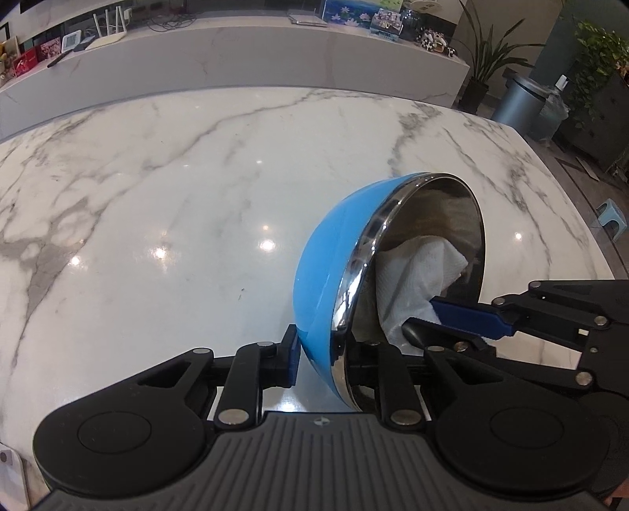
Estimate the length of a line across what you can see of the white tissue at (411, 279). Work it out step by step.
Real size ~ 6.7 cm
Edge pixels: (385, 335), (433, 235)
Size in the image = sqrt((433 - 385)**2 + (335 - 235)**2) = 111 px
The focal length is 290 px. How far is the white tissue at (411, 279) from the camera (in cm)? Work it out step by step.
Distance = focal length * real size / size in the image = 290 * 6.7 / 111 = 17.5 cm
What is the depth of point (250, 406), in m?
0.064
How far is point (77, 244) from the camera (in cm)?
19.0
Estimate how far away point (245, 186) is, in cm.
25.4
